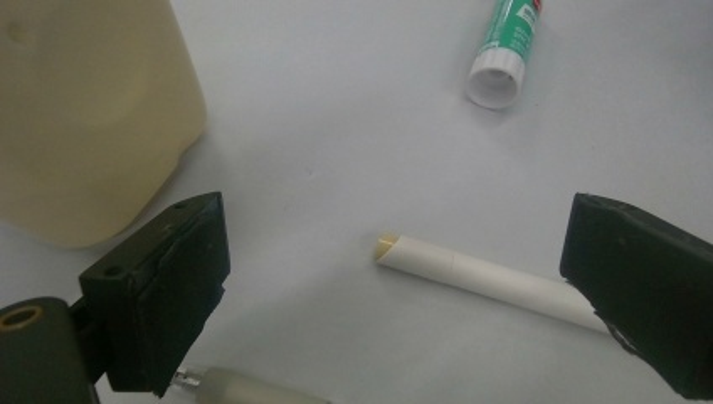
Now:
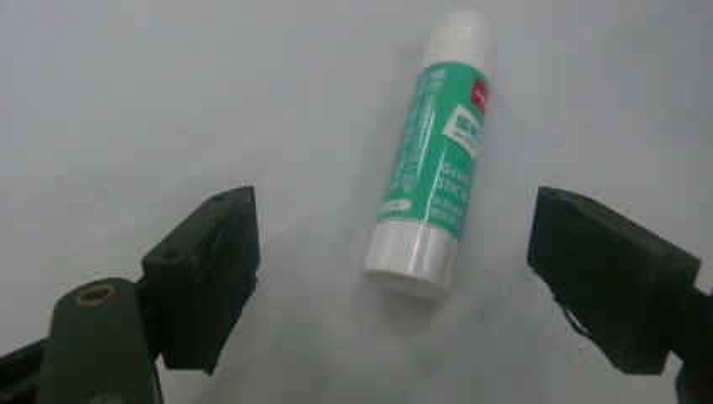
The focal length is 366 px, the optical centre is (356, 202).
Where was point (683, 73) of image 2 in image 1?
[671, 25]
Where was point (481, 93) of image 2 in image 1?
[538, 3]
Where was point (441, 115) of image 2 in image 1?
[515, 7]
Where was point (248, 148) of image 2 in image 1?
[387, 32]
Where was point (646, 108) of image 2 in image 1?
[643, 40]
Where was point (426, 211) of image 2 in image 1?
[508, 45]
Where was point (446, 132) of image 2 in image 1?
[518, 14]
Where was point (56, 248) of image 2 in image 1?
[278, 65]
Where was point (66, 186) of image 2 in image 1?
[280, 37]
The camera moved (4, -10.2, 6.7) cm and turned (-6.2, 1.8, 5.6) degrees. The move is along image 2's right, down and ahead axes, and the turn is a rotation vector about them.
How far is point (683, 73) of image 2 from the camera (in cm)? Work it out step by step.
In image 1: (671, 25)
Lens distortion: small
Without the rotation = (671, 25) rotated by (6.2, -1.8, -5.6) degrees = (650, -53)
Disparity in y = -53 - 73 = -126 px
Pixels from centre = -53 - 202 = -255 px
Depth = (focal length * move down - pixels from centre * move ahead) / disparity = (366 * (-10.2) - (-255) * 6.7) / (-126) = (-3733.2 - (-1708.5)) / (-126) = -2024.7 / (-126) = 16.1 cm
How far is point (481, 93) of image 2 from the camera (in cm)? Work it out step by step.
In image 1: (538, 3)
Lens distortion: small
Without the rotation = (538, 3) rotated by (6.2, -1.8, -5.6) degrees = (513, -66)
Disparity in y = -66 - 93 = -159 px
Pixels from centre = -66 - 202 = -268 px
Depth = (focal length * move down - pixels from centre * move ahead) / disparity = (366 * (-10.2) - (-268) * 6.7) / (-159) = (-3733.2 - (-1795.6)) / (-159) = -1937.6 / (-159) = 12.2 cm
